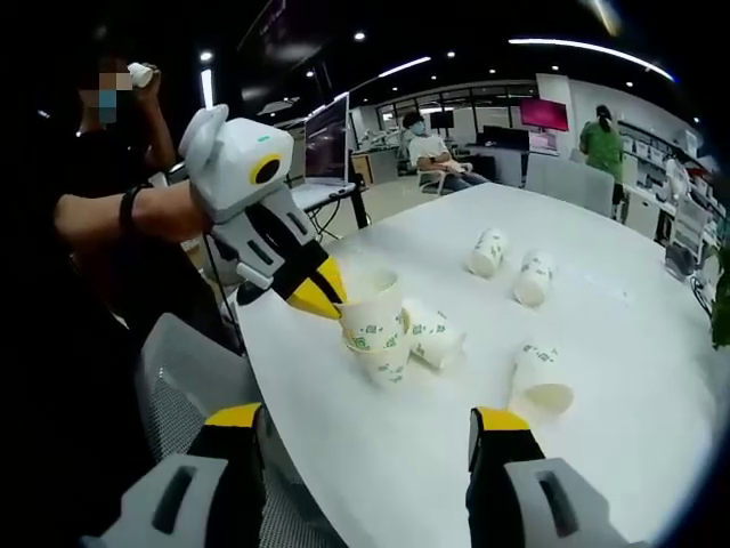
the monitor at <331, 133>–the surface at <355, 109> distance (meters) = 6.40
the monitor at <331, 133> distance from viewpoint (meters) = 0.54
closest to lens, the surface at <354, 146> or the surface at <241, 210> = surface at <241, 210>
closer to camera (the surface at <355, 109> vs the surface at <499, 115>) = surface at <499, 115>
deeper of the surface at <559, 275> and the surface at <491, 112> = surface at <491, 112>
